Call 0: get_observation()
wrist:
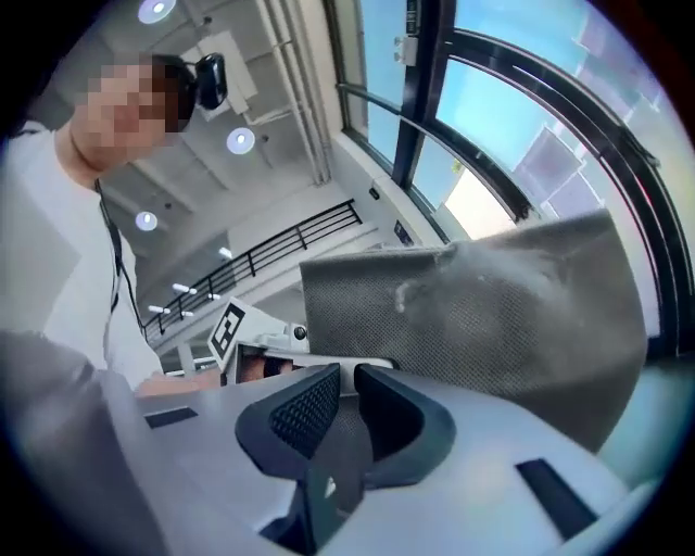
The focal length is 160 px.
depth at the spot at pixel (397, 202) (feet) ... 6.8
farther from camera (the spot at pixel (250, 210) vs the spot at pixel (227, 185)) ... spot at pixel (250, 210)
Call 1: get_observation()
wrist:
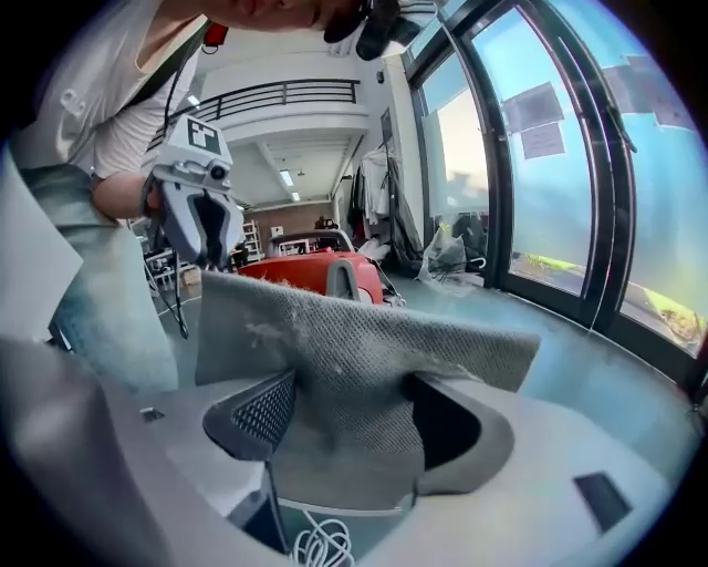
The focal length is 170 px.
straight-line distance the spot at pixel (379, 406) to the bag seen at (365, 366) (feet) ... 0.1
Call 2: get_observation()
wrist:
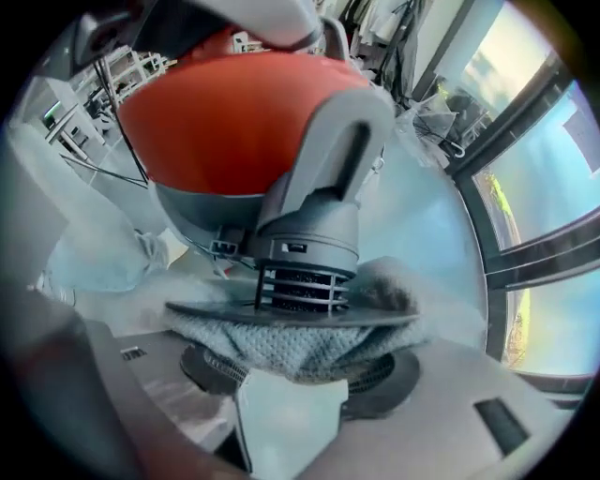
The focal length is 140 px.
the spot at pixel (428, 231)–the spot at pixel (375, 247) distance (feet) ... 1.2
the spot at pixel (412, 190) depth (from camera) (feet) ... 2.0
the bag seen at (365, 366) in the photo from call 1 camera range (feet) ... 0.3
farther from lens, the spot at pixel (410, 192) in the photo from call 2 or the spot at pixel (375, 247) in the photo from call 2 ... spot at pixel (410, 192) in the photo from call 2
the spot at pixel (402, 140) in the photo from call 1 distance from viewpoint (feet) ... 5.2
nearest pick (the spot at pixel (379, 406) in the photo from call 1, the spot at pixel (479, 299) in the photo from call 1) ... spot at pixel (379, 406) in the photo from call 1
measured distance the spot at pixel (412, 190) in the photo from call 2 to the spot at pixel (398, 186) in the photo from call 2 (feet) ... 0.3
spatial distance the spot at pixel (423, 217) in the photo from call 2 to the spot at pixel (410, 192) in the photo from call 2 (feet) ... 0.5
